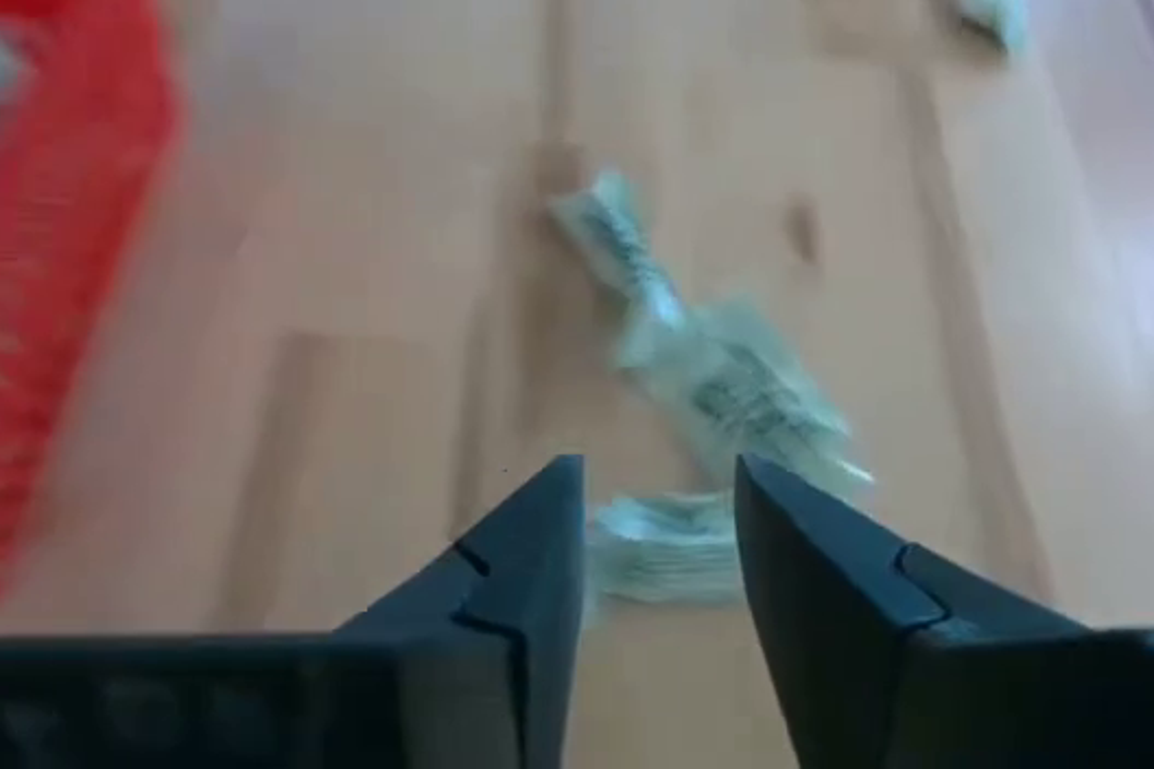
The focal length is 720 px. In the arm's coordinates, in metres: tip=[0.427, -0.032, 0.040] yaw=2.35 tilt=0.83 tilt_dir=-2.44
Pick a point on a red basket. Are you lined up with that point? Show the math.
Red basket: pixel (31, 237)
Going straight down, the gripper lands at: (646, 549)
Error right in the picture ≈ -0.111 m
Error up in the picture ≈ 0.042 m
Picture right, in the arm's axes = (cos(yaw), sin(yaw)) = (cos(2.35), sin(2.35)) = (-0.703, 0.711)
Picture up, in the arm's axes = (-sin(yaw), cos(yaw)) = (-0.711, -0.703)
Move = error right × picture right + error up × picture up = -0.111 × (-0.703, 0.711) + 0.042 × (-0.711, -0.703) = (0.048, -0.108) m
New position = tip + move = (0.427, -0.032) + (0.048, -0.108) = (0.475, -0.140) m
Length of the move = √(0.048² + (-0.108)²) = 0.118 m
Lined up (within 0.02 m)? 0.118 ≥ 0.02, so no
